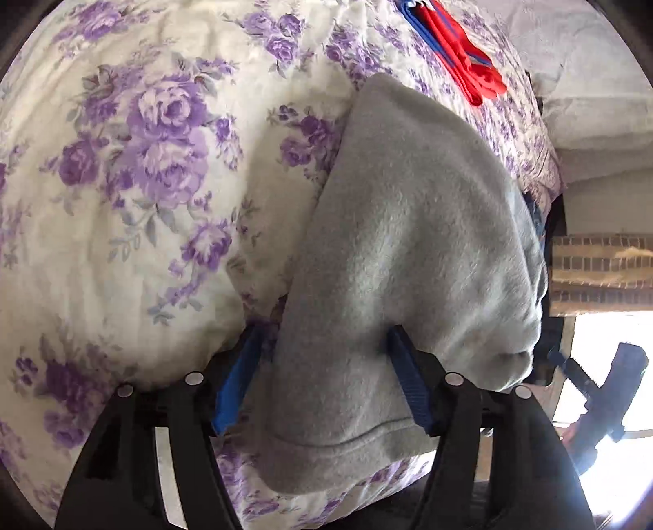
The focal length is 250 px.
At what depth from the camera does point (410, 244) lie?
0.370 ft

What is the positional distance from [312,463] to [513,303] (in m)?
0.154

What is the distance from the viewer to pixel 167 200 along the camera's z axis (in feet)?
0.216

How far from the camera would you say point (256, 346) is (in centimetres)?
9.7

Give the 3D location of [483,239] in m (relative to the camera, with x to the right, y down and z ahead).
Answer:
(0.087, -0.016, 0.118)

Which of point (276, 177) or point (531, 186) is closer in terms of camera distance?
point (276, 177)

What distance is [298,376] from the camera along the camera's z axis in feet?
0.312

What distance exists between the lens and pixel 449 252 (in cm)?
11.3

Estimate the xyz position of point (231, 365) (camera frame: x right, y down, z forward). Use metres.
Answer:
(-0.032, 0.034, 0.077)

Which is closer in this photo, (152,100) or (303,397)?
(152,100)

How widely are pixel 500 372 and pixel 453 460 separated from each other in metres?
0.154

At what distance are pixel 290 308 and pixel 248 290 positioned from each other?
0.063ft

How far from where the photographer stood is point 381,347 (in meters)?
0.108

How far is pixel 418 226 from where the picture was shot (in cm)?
11.3

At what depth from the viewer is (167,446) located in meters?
0.065

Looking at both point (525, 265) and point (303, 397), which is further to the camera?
point (525, 265)

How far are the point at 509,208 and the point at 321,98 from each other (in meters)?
0.132
